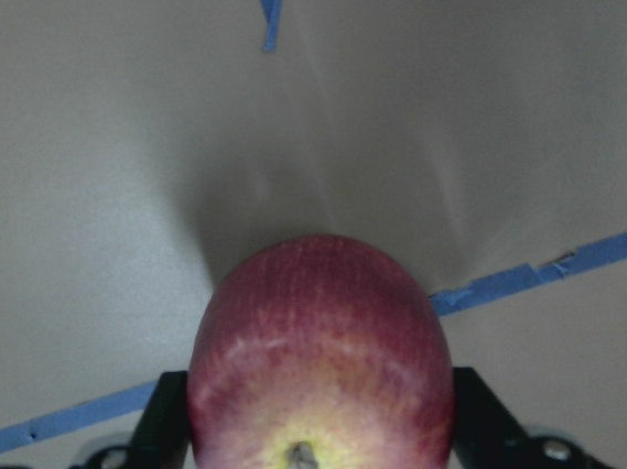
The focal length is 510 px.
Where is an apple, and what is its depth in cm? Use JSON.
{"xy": [322, 369], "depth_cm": 12.5}
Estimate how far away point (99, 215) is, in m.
0.167
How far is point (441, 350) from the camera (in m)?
0.138
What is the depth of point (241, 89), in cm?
15.6
